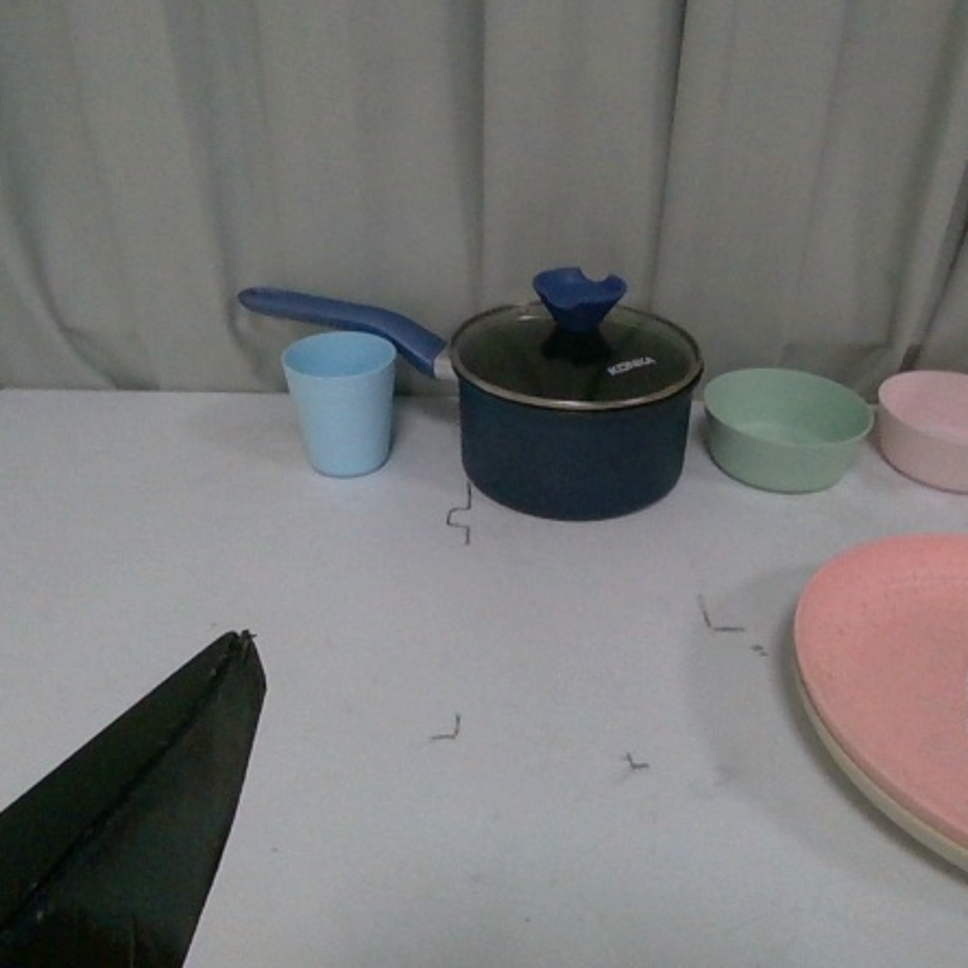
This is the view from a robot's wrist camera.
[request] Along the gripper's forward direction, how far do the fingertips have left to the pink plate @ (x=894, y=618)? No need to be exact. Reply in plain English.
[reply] 29 centimeters.
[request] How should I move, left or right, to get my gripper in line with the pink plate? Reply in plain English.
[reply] Right, I think.
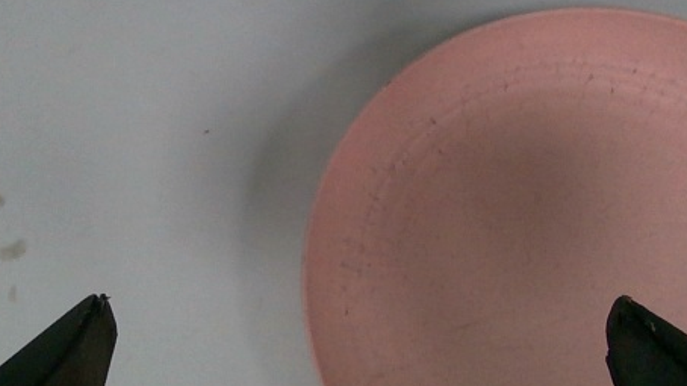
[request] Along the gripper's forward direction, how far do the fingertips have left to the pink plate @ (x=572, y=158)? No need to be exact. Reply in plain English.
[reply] 15 centimeters.
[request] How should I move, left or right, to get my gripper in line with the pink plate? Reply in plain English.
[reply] Right, I think.
